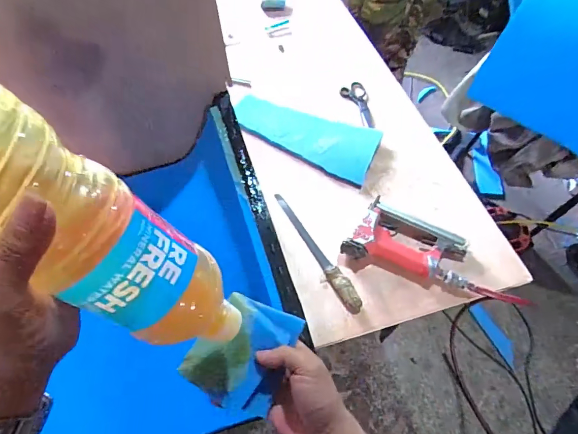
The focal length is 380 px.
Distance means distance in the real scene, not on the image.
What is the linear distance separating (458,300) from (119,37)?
729mm

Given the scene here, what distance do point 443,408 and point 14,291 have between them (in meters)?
1.322

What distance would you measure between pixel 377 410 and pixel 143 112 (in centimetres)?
110.8

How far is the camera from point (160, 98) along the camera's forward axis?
2.282 ft

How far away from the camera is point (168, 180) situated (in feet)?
2.402

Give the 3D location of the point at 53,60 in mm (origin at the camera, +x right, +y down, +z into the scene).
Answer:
(-348, -231, 557)

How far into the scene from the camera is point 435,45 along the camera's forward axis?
2.333 meters

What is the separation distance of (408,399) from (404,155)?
82.3 centimetres

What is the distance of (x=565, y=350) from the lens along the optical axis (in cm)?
128.2

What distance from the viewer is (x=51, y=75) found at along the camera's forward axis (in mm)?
560

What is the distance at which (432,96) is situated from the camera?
194.3 centimetres

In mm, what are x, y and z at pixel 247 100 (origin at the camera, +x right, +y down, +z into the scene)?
(-100, -278, 902)

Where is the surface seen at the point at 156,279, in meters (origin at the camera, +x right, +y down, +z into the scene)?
(-0.080, 0.038, 0.227)

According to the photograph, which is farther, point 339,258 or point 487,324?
point 487,324

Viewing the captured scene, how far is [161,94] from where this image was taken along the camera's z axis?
2.282 ft

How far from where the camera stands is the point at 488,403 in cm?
120.3

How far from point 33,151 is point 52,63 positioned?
0.485m

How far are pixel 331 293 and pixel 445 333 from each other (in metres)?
0.801

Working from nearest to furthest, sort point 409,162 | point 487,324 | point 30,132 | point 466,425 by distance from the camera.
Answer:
1. point 30,132
2. point 409,162
3. point 466,425
4. point 487,324

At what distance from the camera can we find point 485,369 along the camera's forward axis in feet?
4.091

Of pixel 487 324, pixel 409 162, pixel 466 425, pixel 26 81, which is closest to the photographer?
pixel 26 81

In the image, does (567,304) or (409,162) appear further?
(567,304)

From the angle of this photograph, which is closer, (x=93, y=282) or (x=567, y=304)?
(x=93, y=282)
